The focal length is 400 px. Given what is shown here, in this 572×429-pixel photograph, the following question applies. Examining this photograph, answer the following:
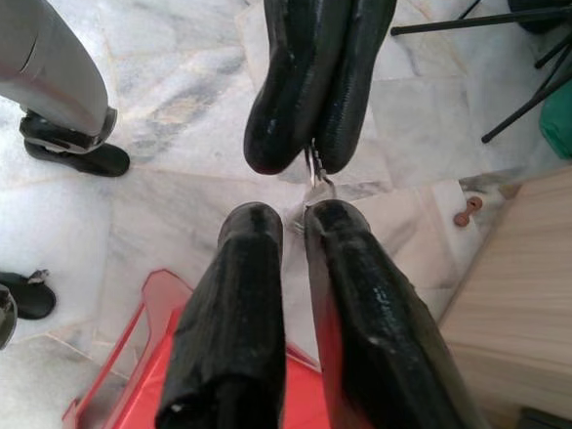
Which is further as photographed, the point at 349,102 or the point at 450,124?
the point at 450,124

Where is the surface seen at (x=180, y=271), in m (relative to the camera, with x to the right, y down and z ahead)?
(-0.220, 0.117, 0.812)

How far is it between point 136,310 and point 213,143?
390 mm

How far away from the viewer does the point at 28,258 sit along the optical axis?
0.717m

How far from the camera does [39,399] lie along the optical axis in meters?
0.695

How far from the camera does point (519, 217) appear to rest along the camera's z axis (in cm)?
98.7

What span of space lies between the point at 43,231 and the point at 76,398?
0.314m

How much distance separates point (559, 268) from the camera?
816 mm

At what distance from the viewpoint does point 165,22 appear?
2.953ft

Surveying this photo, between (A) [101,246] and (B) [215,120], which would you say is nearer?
(A) [101,246]

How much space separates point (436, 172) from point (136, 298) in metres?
0.825

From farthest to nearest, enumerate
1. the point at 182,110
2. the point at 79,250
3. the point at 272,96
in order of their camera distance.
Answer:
the point at 182,110
the point at 79,250
the point at 272,96

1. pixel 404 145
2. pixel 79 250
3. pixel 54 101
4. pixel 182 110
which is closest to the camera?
pixel 54 101

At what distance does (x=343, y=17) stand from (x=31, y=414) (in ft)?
2.795

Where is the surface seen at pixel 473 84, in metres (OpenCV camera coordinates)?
(0.568, -0.393, 1.195)

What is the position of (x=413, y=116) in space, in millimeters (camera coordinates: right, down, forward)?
(351, -269, 1090)

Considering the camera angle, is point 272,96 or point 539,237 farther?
point 539,237

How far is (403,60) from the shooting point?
1116 millimetres

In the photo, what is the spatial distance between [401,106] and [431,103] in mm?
107

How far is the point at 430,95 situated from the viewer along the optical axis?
1126mm

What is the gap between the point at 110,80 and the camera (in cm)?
83.2

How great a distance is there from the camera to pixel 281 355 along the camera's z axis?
62 millimetres

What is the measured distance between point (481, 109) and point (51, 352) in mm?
1255
